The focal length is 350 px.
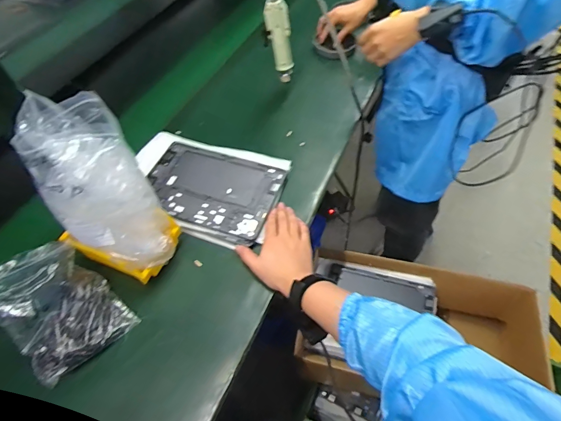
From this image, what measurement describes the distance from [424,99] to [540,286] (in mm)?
960

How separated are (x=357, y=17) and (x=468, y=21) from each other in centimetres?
36.3

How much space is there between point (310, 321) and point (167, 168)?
1.353ft

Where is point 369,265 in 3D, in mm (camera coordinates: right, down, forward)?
(225, 139, 888)

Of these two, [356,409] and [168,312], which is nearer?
[168,312]

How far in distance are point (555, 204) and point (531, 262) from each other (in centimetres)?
31.5

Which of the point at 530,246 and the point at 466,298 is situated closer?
the point at 466,298

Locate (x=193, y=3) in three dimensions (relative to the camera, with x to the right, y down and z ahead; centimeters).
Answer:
(-31.4, -74.7, 127.3)

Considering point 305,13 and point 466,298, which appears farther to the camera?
point 305,13

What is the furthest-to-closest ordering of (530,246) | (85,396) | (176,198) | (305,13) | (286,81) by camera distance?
1. (530,246)
2. (305,13)
3. (286,81)
4. (176,198)
5. (85,396)

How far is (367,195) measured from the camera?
1506mm

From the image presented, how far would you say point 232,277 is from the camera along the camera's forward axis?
1.868 ft

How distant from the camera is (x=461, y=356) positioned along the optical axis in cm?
33.7

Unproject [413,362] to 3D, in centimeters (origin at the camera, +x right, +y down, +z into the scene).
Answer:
(13.4, 15.3, 35.2)

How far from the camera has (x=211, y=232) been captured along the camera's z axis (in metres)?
0.614

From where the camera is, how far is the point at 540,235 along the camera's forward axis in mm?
1317

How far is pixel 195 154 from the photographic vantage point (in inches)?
28.45

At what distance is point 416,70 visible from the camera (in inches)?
27.68

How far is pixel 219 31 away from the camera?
102.2 centimetres

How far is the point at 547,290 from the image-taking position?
1.209 meters

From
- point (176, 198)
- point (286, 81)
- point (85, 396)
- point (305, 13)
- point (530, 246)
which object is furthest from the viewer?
point (530, 246)

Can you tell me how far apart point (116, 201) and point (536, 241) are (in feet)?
4.820

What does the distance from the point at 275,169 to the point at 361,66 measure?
17.24 inches
